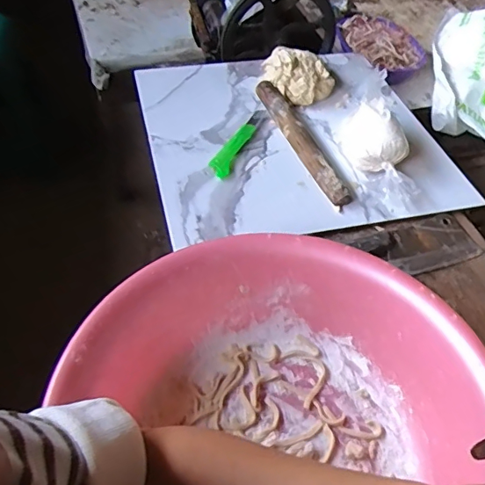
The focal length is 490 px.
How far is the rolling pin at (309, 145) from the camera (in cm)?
82.3
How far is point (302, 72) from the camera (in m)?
0.902
